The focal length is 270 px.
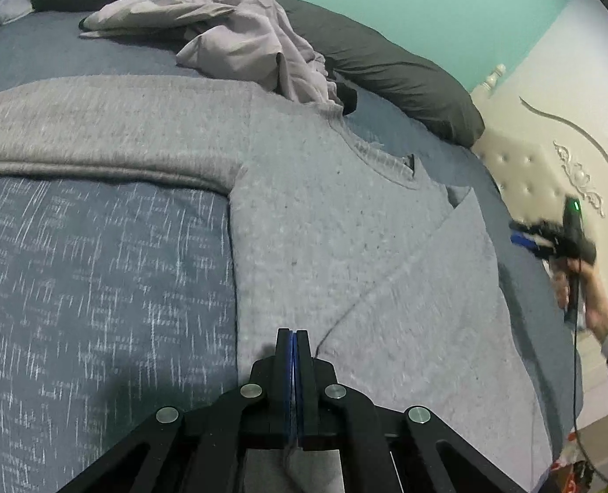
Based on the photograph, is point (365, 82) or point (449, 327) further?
point (365, 82)

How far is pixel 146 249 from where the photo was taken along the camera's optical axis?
0.14 meters

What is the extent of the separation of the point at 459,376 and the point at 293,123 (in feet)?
1.10

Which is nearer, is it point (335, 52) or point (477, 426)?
point (477, 426)

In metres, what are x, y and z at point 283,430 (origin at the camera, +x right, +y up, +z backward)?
(-0.005, -0.049, -0.061)

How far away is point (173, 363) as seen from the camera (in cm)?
11.4

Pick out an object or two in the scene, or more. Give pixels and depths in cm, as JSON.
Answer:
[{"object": "bed", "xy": [83, 282], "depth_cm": 10.6}, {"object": "grey sweatshirt", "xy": [325, 228], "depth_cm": 22.1}]

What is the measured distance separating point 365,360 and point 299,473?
0.09 meters

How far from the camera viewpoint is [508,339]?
322 millimetres

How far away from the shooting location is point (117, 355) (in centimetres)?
10.0

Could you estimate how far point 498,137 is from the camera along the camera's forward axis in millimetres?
949

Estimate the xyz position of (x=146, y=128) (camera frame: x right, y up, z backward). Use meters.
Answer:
(-0.125, 0.097, -0.176)

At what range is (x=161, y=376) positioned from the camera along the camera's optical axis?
0.352 feet

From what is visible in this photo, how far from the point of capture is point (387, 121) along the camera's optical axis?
0.64m

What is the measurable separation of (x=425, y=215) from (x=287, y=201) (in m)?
0.25

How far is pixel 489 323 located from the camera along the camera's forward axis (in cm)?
30.8

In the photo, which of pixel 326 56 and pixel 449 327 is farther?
pixel 326 56

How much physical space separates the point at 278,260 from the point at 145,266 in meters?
0.08
